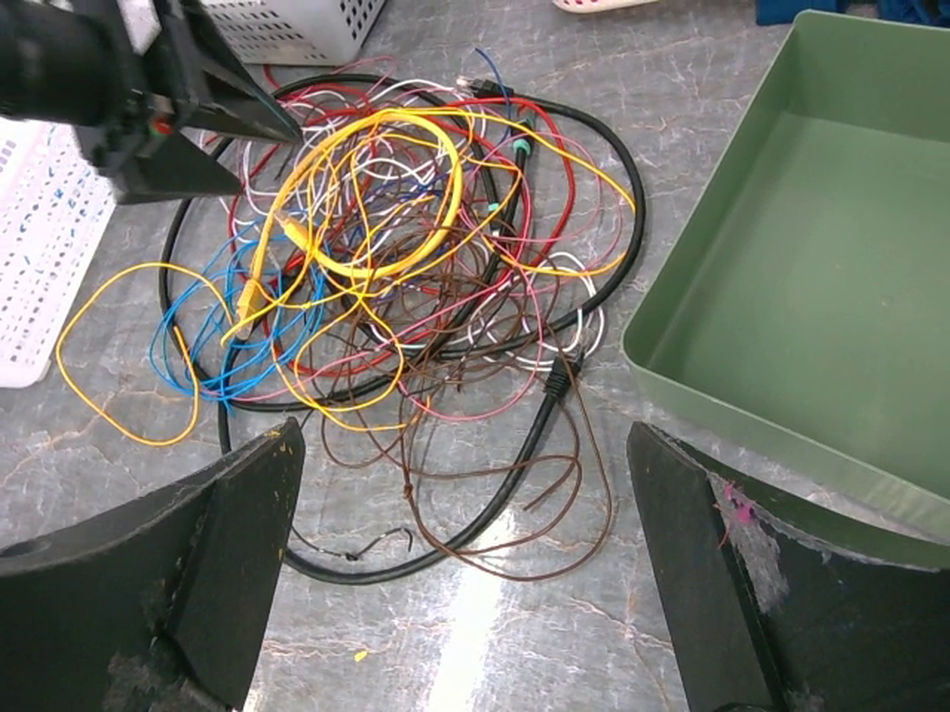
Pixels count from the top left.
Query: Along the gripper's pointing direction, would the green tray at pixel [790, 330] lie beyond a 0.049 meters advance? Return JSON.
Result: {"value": true}
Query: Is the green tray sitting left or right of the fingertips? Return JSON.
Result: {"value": "right"}
